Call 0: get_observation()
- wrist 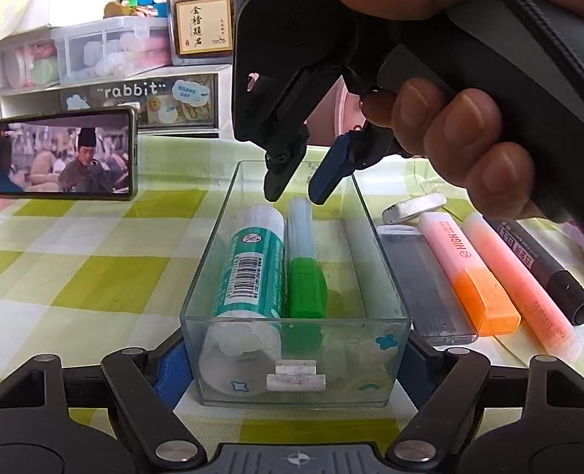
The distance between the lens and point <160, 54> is 0.356m.
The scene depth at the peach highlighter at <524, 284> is 0.182m.
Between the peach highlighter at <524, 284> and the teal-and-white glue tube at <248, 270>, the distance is 0.139m.
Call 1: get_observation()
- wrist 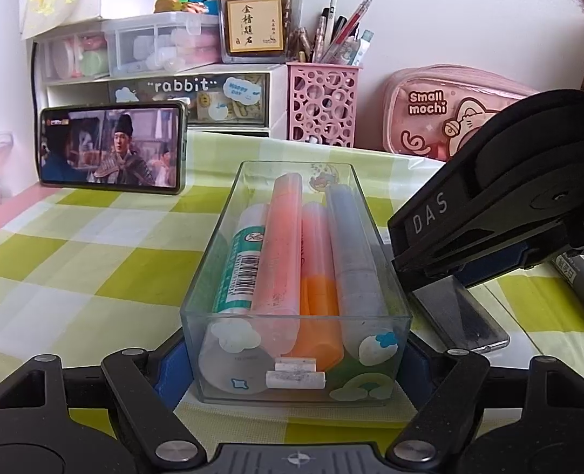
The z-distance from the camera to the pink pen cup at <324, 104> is 0.390m.
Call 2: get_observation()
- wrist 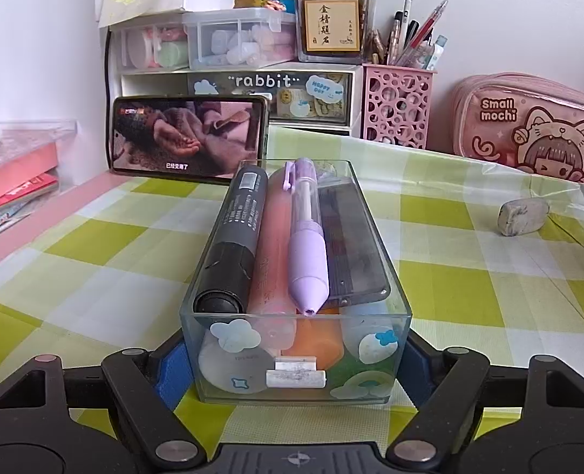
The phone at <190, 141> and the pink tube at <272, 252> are 0.222m apart.
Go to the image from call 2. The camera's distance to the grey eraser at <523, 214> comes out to 0.250m.
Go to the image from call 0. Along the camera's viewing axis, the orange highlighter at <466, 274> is 0.202m out.
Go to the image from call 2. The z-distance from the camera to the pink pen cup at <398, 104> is 0.386m.
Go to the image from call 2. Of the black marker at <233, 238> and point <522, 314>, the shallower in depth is the black marker at <233, 238>.
